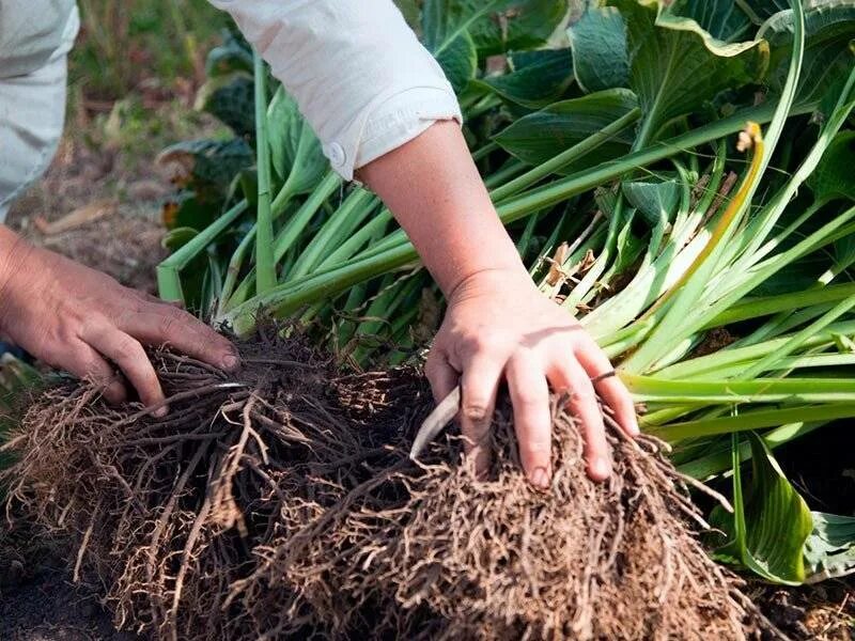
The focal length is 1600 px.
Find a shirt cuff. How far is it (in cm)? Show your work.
Location: (402, 122)
Opposite edges: (332, 165), (451, 91)
Apparent span = √((451 - 332)² + (165 - 91)²) = 140 px
Physical span ≈ 11.5 cm
Depth = focal length · physical span / apparent span = 1600 · 11.5 / 140 = 131.4 cm
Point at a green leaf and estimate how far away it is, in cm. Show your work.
Location: (766, 518)
Opposite edges: (749, 432), (779, 582)
Apparent span = √((779 - 749)² + (582 - 432)²) = 153 px
Physical span ≈ 13.1 cm
Depth = focal length · physical span / apparent span = 1600 · 13.1 / 153 = 137.0 cm
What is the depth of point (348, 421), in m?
1.383
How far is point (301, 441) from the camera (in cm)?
134.3
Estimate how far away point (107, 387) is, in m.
1.401
